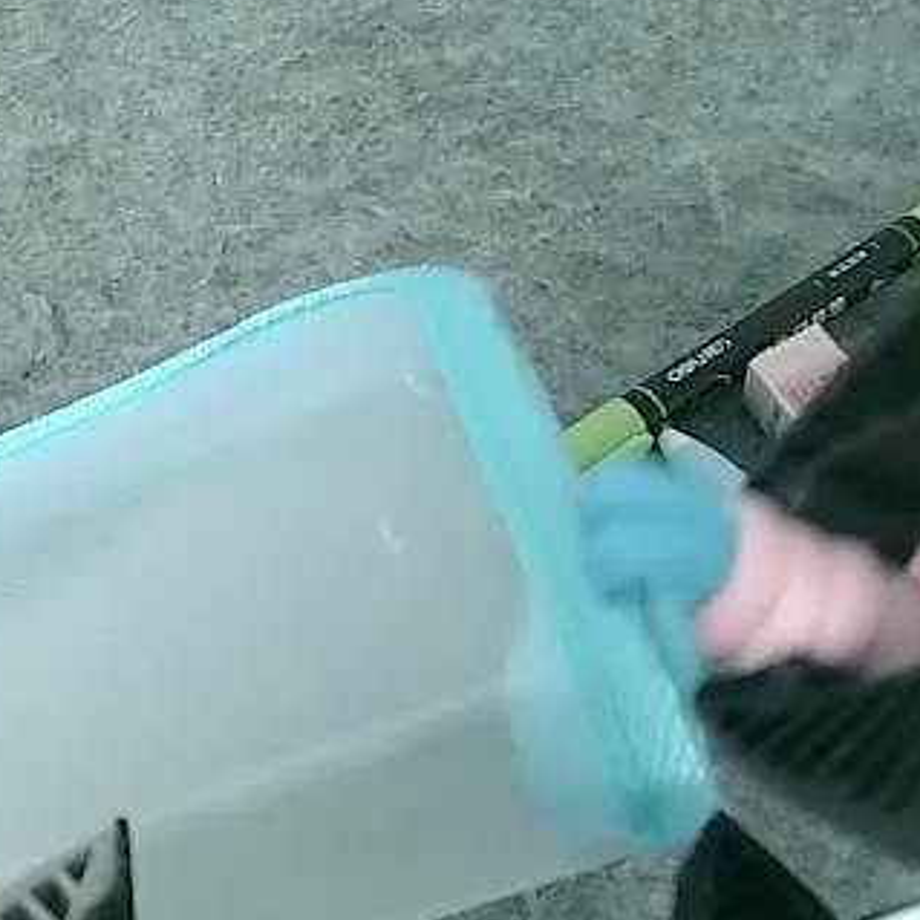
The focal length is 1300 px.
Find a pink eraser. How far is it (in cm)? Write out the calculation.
Location: (794, 370)
Edges: (753, 411), (828, 336)
Span in the image = sqrt((828 - 753)**2 + (411 - 336)**2) = 106 px
True span ~ 1.9 cm
Distance from the camera = focal length * true span / span in the image = 1300 * 1.9 / 106 = 23.3 cm
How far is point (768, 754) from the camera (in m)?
0.13
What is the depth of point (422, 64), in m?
0.30
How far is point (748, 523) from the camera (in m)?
0.14
